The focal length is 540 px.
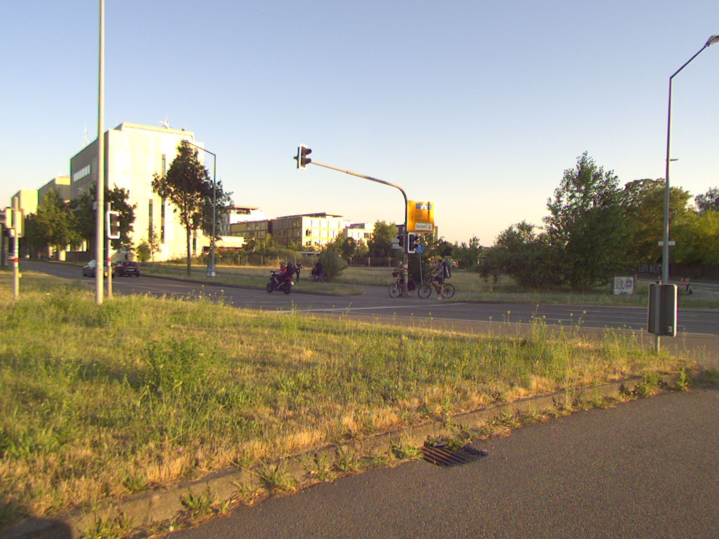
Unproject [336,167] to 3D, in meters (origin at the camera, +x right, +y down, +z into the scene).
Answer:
(-1.01, -4.25, 23.17)

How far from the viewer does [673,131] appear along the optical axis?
922 inches

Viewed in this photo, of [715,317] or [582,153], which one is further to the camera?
[582,153]

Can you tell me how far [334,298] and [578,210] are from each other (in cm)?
1575

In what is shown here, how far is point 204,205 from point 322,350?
37.5 m

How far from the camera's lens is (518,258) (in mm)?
30968

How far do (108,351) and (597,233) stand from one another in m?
29.3

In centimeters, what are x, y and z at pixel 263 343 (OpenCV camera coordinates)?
(-151, 112, 840)

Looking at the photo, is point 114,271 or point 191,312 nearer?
point 191,312

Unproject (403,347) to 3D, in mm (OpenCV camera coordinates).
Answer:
(647, 1116, 8005)

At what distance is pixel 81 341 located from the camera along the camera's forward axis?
7794 mm

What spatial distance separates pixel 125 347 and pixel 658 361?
7451mm

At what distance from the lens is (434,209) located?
89.1 ft

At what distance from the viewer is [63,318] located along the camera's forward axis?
10874 millimetres

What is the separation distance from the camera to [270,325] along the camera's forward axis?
10.3 m

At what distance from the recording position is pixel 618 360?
7.34m

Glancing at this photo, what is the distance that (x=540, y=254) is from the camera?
3138 cm

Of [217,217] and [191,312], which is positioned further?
[217,217]

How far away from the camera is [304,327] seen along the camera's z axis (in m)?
10.0

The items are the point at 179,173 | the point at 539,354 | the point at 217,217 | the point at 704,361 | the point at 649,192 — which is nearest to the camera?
the point at 539,354

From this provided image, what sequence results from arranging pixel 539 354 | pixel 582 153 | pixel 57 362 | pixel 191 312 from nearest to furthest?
pixel 57 362 < pixel 539 354 < pixel 191 312 < pixel 582 153

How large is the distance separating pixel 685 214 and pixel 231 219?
5904cm

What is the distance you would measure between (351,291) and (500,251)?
9.44 meters
